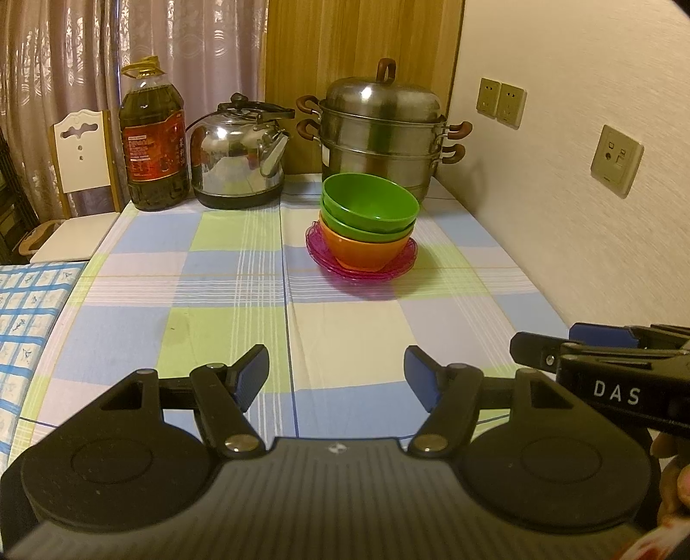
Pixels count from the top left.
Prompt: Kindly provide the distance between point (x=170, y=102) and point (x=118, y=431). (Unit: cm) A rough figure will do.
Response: 72 cm

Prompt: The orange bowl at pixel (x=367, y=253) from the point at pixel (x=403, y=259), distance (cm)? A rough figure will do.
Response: 8 cm

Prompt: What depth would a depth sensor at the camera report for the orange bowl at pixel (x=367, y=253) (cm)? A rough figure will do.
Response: 47 cm

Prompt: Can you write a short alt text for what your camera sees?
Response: A gripper faces a table with a checked cloth, holding stacked colorful bowls, a steamer pot, a kettle and a large bottle.

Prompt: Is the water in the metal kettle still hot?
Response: I can't tell from a photo.

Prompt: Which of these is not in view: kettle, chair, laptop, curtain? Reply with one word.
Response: Laptop

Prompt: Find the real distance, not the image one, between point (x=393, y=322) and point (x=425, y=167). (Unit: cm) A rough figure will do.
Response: 37 cm

